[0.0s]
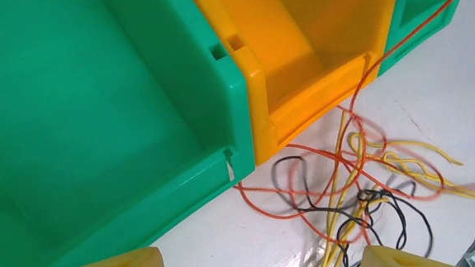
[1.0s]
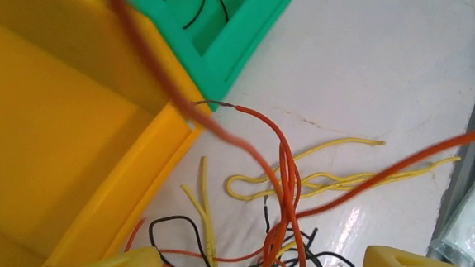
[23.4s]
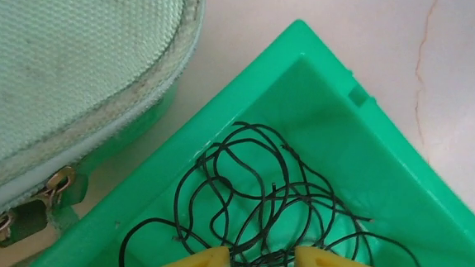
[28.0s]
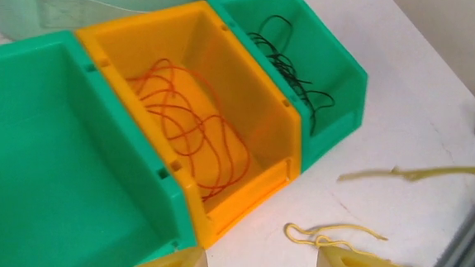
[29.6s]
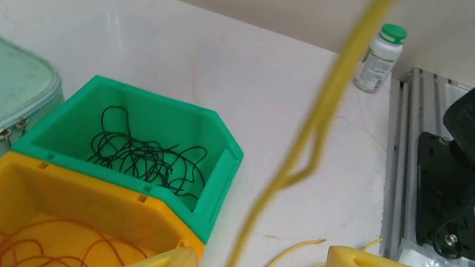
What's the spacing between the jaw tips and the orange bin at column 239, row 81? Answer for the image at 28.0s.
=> approximately 22.3 centimetres
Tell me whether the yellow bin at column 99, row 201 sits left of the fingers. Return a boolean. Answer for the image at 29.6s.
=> true
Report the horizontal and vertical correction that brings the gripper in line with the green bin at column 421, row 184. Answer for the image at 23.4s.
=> 6.1 centimetres to the right and 0.4 centimetres up
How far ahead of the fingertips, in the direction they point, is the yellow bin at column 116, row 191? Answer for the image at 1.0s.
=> approximately 5.6 centimetres
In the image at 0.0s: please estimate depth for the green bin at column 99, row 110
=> approximately 18.6 centimetres
